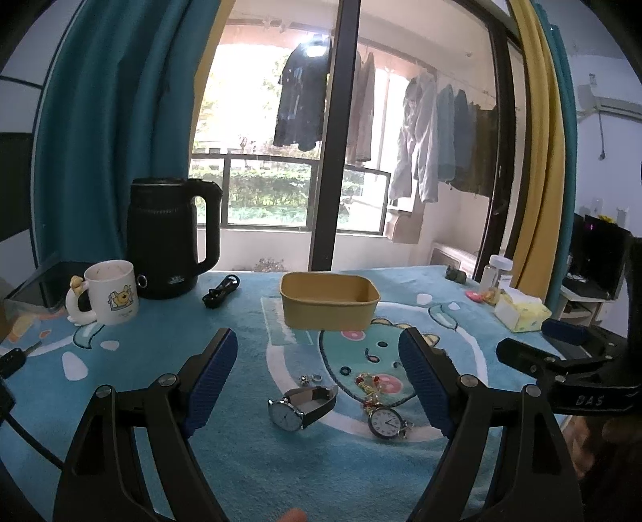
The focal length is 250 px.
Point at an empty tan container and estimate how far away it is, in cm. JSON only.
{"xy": [329, 305], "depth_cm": 36.0}
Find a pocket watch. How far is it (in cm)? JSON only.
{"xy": [385, 422], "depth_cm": 21.1}
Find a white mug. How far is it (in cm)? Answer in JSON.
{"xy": [112, 291], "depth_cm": 27.7}
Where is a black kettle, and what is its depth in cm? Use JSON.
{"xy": [169, 241], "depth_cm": 37.6}
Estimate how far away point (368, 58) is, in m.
1.026
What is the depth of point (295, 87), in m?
1.189
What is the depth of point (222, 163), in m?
1.785
